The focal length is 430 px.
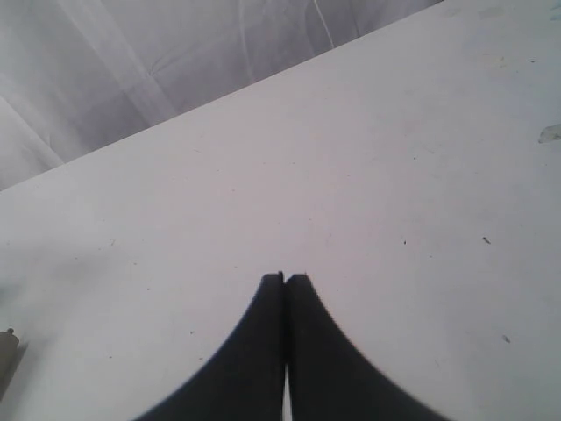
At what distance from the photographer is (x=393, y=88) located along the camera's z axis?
1.671 ft

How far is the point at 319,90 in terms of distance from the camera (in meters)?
0.587

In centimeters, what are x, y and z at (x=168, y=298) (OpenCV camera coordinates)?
(-9.3, 9.1, 36.5)

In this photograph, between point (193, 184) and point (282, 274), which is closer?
point (282, 274)

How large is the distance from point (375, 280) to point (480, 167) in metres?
0.133

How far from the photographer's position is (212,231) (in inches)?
16.46

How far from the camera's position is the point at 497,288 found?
25.8 cm

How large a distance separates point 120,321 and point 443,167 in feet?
0.985

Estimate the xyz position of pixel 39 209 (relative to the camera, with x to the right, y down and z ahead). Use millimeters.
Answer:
(-349, 27, 635)

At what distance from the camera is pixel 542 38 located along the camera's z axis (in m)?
0.466

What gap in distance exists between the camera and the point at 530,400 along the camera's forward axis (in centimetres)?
20.6

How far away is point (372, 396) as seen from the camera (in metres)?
0.064

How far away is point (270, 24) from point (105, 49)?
0.276 m

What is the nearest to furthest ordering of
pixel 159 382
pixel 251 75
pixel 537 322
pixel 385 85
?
pixel 537 322 → pixel 159 382 → pixel 385 85 → pixel 251 75

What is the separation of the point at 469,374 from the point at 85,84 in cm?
72.7

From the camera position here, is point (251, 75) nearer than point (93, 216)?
No

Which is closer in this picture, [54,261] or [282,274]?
[282,274]

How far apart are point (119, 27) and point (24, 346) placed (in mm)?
515

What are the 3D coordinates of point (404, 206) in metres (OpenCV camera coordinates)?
(0.099, 0.012, 0.343)

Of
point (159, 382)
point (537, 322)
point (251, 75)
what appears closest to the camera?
point (537, 322)

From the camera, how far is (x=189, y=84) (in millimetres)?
771

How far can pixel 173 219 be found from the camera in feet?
1.528

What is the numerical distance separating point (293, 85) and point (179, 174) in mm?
219
